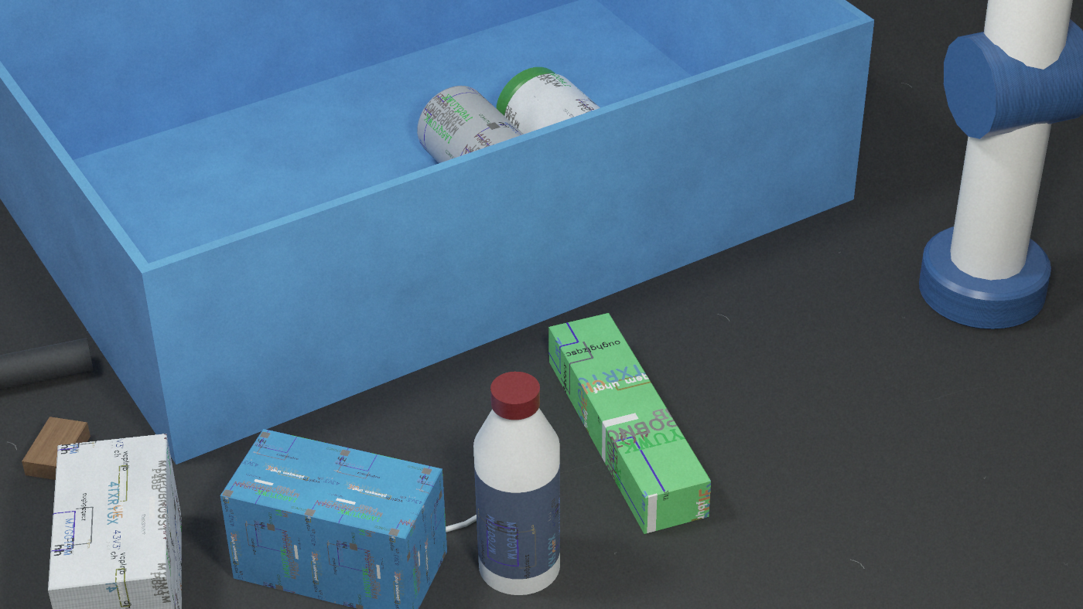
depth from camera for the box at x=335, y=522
~118 cm.
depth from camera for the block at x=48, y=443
~133 cm.
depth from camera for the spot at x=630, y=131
~140 cm.
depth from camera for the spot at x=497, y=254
~139 cm.
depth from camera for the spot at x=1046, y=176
~160 cm.
